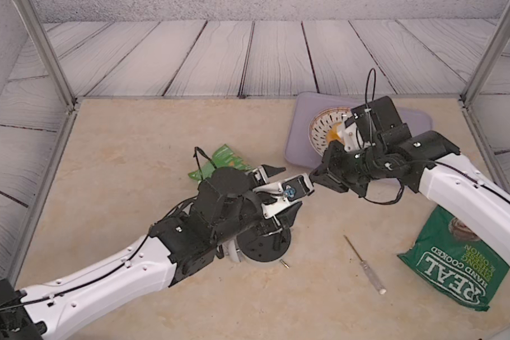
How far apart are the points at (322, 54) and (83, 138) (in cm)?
69.3
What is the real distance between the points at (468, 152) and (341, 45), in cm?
44.0
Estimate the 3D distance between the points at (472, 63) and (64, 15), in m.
1.101
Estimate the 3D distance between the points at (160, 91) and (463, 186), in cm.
92.0
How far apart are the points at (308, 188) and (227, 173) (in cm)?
13.3
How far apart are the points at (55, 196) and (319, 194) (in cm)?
65.4
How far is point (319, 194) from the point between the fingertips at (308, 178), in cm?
4.6
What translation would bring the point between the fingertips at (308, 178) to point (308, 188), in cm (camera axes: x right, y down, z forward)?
-2.4, -0.4, -16.8
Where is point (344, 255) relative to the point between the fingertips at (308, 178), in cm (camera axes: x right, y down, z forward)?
9.5, 18.0, 10.7
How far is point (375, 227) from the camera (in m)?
0.974
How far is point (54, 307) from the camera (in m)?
0.447
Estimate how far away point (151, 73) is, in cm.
120.8
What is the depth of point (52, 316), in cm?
43.9
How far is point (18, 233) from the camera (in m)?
1.015
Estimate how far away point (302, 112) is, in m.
1.188
